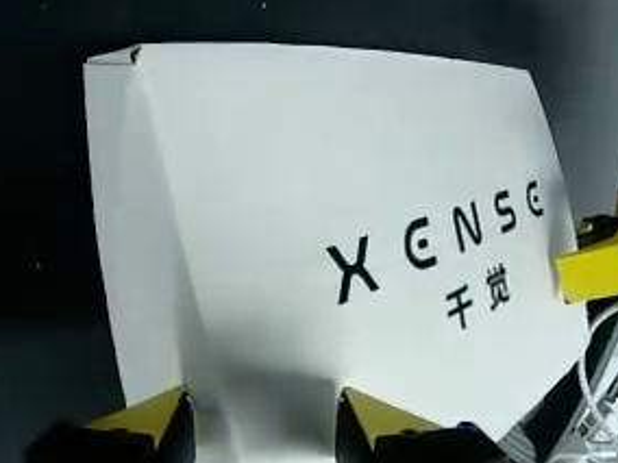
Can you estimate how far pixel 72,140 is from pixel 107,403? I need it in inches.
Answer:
Approximately 4.1 inches
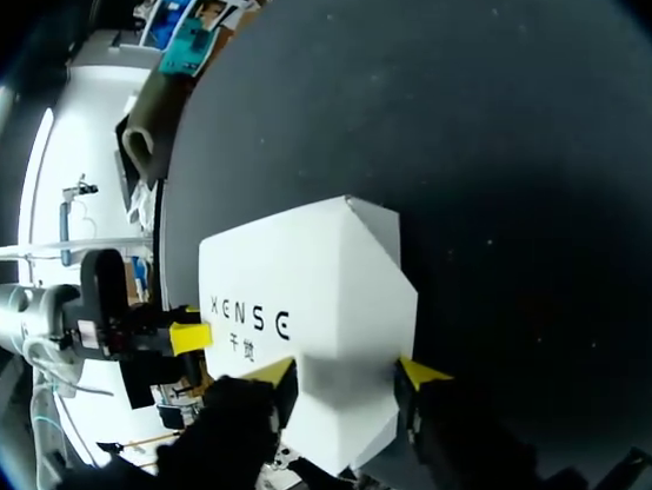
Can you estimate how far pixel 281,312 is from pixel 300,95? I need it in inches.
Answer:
Approximately 7.4 inches
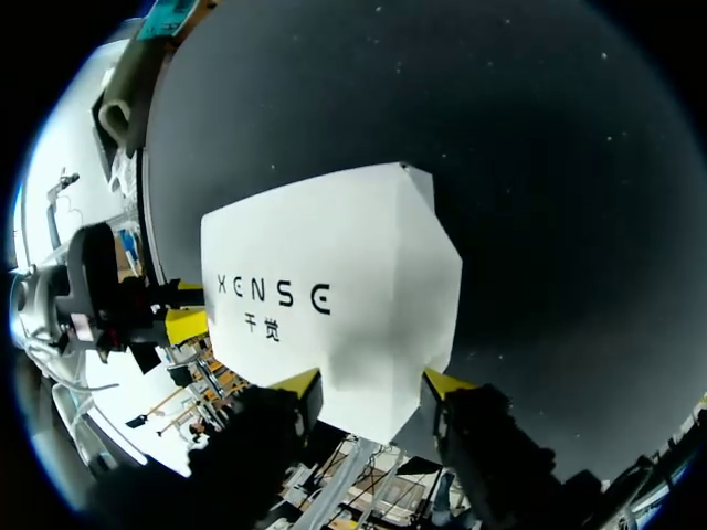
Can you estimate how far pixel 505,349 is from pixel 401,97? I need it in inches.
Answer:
Approximately 6.6 inches
